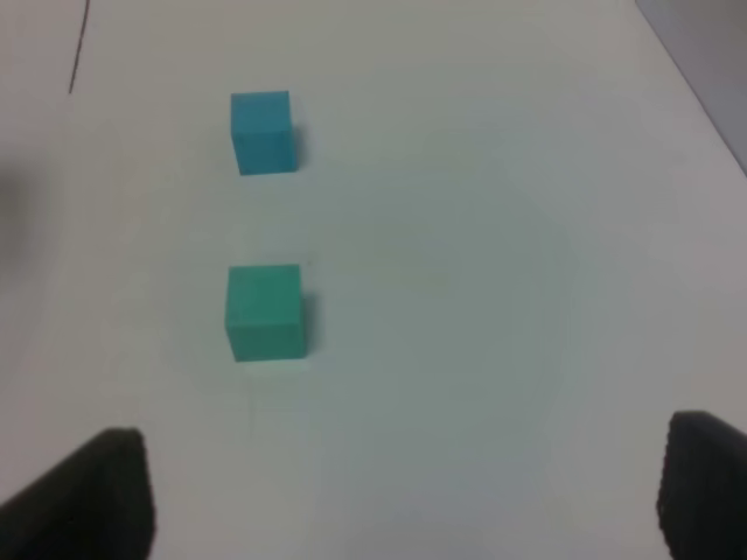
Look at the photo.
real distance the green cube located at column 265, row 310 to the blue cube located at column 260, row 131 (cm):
14.7
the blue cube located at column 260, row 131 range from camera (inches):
18.6
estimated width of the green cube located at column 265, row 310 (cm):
4.3
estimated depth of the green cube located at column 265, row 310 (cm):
38.4
